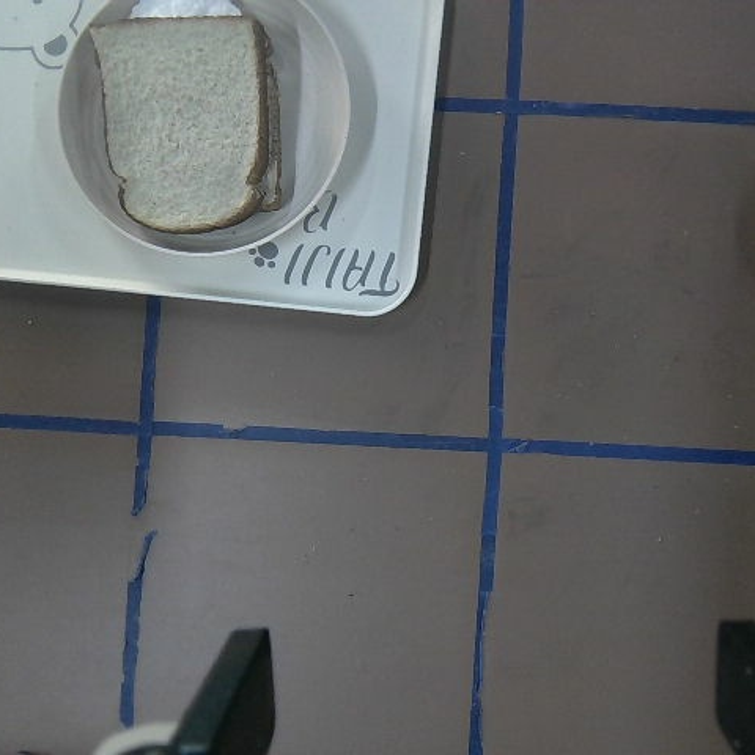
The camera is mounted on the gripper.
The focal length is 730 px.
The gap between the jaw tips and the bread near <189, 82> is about 433 mm.
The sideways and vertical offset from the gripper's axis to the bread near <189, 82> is 172 mm left and 212 mm up.
